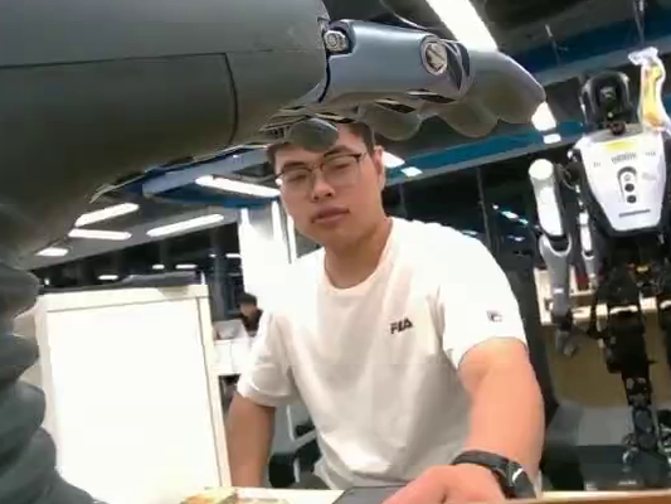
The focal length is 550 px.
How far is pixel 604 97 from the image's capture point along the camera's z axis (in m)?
1.80

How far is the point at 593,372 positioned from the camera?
1.94m

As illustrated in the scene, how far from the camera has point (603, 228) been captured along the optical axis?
5.867ft

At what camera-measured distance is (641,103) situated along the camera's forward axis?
1756 mm

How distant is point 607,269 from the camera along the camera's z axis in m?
1.84

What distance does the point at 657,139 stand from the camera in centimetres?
166.7

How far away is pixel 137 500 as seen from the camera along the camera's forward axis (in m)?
0.60

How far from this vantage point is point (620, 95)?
1781mm
